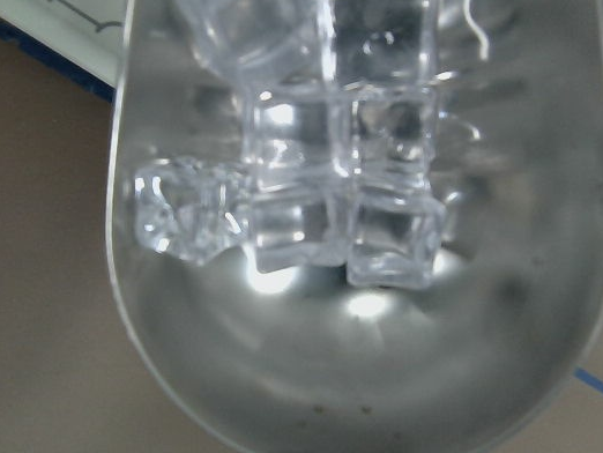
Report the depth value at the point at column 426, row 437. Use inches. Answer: around 5.5 in
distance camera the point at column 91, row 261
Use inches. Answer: around 13.1 in
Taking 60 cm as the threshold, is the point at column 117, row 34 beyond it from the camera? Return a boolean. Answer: false
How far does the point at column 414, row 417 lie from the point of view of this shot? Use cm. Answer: around 14.7 cm
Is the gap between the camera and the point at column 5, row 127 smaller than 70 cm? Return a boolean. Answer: true
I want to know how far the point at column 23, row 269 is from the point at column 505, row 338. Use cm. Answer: around 28.7 cm
